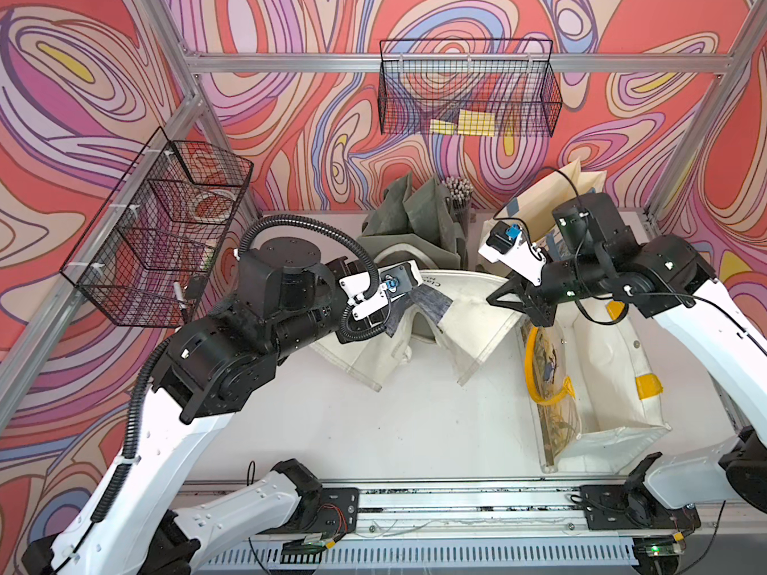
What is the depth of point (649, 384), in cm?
68.6
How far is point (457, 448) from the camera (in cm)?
83.9
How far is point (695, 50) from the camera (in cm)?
91.3
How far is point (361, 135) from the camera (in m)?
1.088
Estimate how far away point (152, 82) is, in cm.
83.1
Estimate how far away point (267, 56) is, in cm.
91.7
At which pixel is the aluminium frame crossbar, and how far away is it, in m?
(386, 65), 0.896 m
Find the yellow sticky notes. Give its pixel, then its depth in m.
(472, 122), 0.937 m
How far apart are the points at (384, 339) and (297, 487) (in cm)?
26.8
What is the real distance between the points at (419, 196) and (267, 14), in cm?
48.3
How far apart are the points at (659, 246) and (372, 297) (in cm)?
31.7
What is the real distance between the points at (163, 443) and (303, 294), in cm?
16.8
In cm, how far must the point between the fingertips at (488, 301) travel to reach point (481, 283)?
3.4
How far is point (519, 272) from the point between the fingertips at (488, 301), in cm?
10.6
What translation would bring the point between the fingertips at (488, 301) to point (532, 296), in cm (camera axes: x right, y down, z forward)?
4.6, -1.7, -9.6
